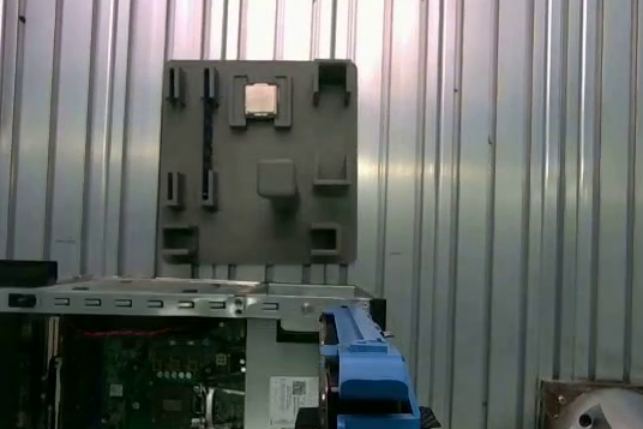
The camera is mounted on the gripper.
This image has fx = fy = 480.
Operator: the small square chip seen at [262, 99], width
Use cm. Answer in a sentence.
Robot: Measured across, the small square chip seen at [262, 99] comes to 3.3 cm.
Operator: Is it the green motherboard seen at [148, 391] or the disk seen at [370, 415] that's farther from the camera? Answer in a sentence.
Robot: Out of the green motherboard seen at [148, 391] and the disk seen at [370, 415], the one further from the camera is the green motherboard.
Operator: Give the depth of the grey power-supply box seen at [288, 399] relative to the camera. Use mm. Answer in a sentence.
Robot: From the viewpoint of this photo, the grey power-supply box seen at [288, 399] is 354 mm away.
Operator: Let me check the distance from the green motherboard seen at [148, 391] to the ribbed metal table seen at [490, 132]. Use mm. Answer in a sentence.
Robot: The 3D distance between the green motherboard seen at [148, 391] and the ribbed metal table seen at [490, 132] comes to 461 mm.
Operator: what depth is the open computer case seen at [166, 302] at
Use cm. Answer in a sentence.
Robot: Seen from the camera, the open computer case seen at [166, 302] lies at a depth of 33.8 cm.
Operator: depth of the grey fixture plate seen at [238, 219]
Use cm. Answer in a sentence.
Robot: In this image, the depth of the grey fixture plate seen at [238, 219] is roughly 50.9 cm.
